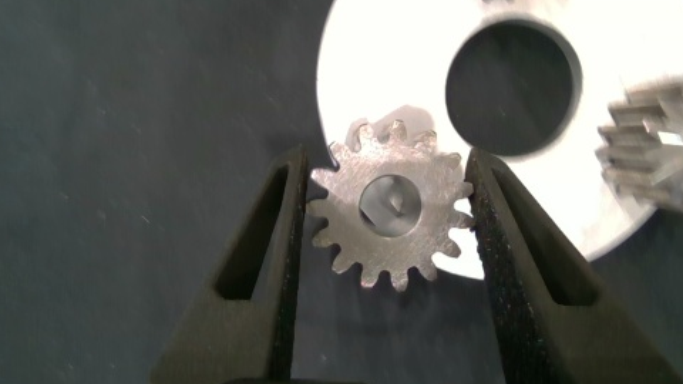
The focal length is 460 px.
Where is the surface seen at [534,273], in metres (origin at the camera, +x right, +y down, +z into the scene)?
(0.035, 0.015, 0.083)

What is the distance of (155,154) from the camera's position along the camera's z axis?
0.561 ft

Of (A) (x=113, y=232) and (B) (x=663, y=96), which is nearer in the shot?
(B) (x=663, y=96)

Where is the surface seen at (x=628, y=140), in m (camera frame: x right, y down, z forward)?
(0.100, -0.018, 0.158)

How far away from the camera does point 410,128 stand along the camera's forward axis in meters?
0.17

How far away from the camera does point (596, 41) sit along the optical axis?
0.547 feet

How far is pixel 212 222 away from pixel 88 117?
5.9 centimetres

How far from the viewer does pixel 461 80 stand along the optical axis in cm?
17.1

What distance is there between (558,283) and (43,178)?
174 mm

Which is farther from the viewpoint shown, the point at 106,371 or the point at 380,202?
the point at 106,371

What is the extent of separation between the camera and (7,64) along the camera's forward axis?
0.544 feet

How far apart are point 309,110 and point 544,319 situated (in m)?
0.12

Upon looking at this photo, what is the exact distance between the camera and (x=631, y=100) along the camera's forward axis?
0.17 metres

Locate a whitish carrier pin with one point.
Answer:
[411, 124]

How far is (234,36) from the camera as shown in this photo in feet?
0.55

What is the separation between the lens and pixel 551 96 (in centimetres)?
17.3

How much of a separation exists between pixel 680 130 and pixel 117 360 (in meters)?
0.22

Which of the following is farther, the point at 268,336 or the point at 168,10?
the point at 168,10
